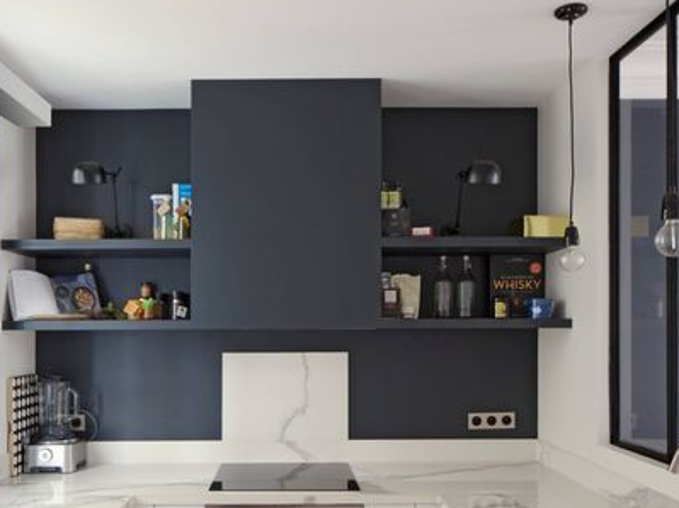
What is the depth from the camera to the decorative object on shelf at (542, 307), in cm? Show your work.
Edges: (527, 309), (554, 309)
Real span parallel to the image plane ≈ 11.4 cm
Apparent span = 554 - 527 = 27 px
Focal length ≈ 780 px
Depth = focal length · real span / apparent span = 780 · 11.4 / 27 = 329.3 cm
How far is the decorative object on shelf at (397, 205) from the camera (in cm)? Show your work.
Edges: (393, 181), (395, 236)
Real span parallel to the image plane ≈ 23.0 cm
Apparent span = √((395 - 393)² + (236 - 181)²) = 55 px
Depth = focal length · real span / apparent span = 780 · 23.0 / 55 = 326.2 cm
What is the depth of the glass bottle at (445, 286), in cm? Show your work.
Edges: (443, 255), (443, 318)
Real span parallel to the image plane ≈ 27.2 cm
Apparent span = 318 - 255 = 63 px
Depth = focal length · real span / apparent span = 780 · 27.2 / 63 = 336.8 cm
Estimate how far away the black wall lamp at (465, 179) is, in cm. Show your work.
Edges: (498, 164), (443, 231)
Real span parallel to the image plane ≈ 33.2 cm
Apparent span = √((498 - 443)² + (231 - 164)²) = 87 px
Depth = focal length · real span / apparent span = 780 · 33.2 / 87 = 297.7 cm
